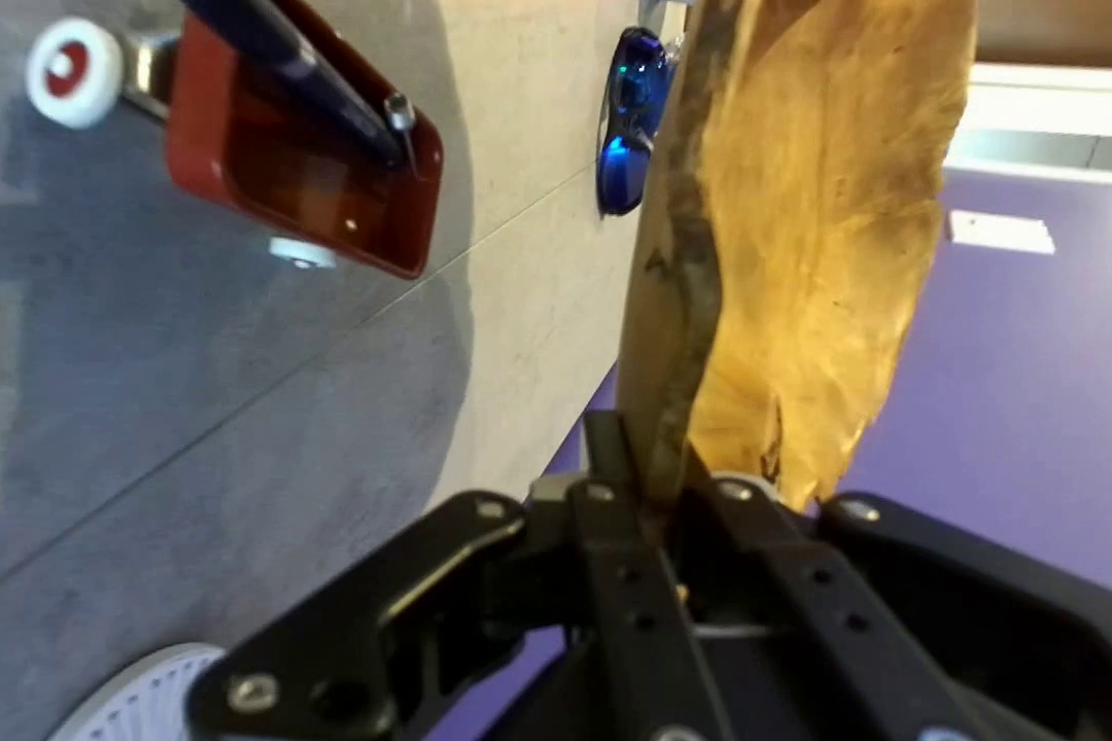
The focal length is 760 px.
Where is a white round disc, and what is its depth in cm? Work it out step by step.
Position in the image: (75, 60)
Opposite edges: (30, 52), (120, 93)
Size in pixels = √((120 − 30)² + (93 − 52)²) = 99 px
Physical size ≈ 2.0 cm
Distance from the camera = focal length × physical size / size in pixels = 760 × 2.0 / 99 = 15.4 cm
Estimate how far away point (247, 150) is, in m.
0.168
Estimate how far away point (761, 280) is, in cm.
16.2
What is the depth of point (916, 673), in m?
0.078
